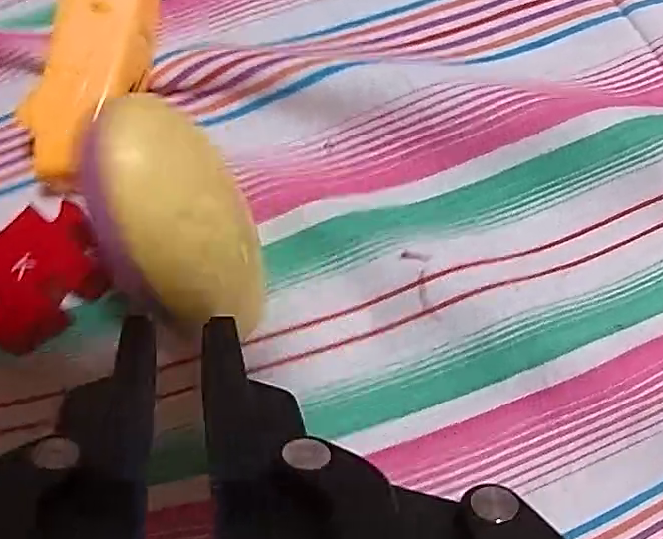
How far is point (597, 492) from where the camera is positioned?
5.55 inches

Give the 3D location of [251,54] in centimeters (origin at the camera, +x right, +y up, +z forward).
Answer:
(-2.3, 6.6, 17.9)

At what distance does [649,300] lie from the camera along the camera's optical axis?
15.7 cm

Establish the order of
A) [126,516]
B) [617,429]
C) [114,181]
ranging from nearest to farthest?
[126,516] < [114,181] < [617,429]

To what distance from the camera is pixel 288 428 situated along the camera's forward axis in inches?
3.59

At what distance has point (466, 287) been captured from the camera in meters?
0.160

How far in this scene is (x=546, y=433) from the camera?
0.147 metres

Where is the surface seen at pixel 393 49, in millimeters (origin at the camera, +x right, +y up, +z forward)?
(22, 70, 191)

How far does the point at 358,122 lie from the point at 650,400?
4.58 inches

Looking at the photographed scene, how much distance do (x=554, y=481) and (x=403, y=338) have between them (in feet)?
0.185

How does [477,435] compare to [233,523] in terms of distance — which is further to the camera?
[477,435]

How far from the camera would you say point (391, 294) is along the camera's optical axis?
0.161 m

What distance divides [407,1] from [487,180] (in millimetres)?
74

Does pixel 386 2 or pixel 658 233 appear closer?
pixel 658 233

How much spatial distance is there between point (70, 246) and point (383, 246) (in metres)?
0.086

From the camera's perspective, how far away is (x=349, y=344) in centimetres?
15.9

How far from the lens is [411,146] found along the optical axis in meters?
0.176
